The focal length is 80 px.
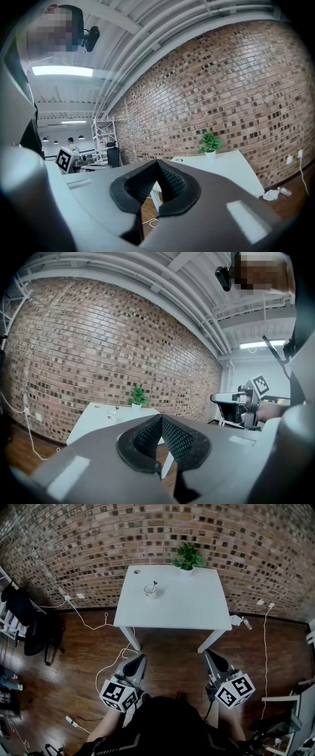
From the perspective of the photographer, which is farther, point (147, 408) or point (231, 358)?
point (231, 358)

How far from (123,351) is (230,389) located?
341.8cm

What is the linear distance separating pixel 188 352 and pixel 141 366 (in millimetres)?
986

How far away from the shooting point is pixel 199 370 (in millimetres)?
1677

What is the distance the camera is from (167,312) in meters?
1.143

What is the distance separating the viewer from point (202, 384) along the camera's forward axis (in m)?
1.757

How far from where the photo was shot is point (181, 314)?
52.11 inches

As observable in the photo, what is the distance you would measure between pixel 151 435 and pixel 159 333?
1238 millimetres

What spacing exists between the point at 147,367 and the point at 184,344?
889 millimetres

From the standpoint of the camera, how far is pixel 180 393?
52.96 inches

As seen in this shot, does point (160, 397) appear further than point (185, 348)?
No

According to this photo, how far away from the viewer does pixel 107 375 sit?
0.770m

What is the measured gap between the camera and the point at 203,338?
5.768 feet

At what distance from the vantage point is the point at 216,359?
231.3 cm

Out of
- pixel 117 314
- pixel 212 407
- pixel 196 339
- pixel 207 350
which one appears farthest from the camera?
pixel 212 407

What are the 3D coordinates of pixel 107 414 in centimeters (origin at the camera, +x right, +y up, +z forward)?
(-33.1, -24.0, 44.0)

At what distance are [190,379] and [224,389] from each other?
234.3 cm

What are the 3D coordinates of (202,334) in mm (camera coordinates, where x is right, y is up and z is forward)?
(1175, 1150, 1735)

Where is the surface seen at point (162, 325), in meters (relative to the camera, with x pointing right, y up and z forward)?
(0.082, 0.848, 1.105)

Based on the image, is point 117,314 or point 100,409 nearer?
point 100,409

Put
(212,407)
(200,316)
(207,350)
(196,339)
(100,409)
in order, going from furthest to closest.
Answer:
(212,407) → (207,350) → (196,339) → (200,316) → (100,409)

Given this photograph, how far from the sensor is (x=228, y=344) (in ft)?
5.341

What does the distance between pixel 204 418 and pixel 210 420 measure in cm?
74.4
